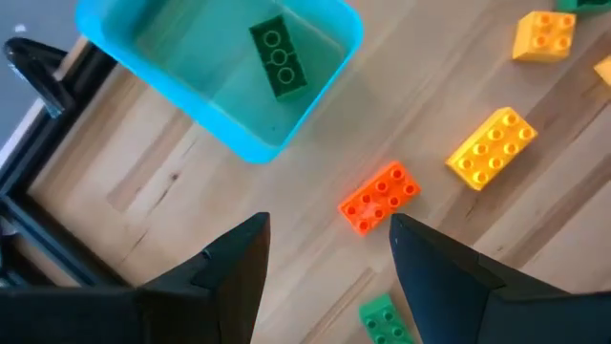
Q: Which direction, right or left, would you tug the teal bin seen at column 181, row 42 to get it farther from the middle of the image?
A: left
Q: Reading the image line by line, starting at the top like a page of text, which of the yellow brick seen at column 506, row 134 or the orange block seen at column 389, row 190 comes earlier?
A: the yellow brick
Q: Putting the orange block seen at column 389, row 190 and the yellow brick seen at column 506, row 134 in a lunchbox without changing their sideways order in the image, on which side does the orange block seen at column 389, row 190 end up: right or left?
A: left
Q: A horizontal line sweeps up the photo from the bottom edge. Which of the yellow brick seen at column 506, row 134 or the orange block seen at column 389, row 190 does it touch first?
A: the orange block
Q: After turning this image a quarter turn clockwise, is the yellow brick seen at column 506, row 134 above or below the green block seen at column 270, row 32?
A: below
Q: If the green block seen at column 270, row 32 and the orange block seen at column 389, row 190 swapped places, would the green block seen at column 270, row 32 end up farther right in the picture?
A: yes
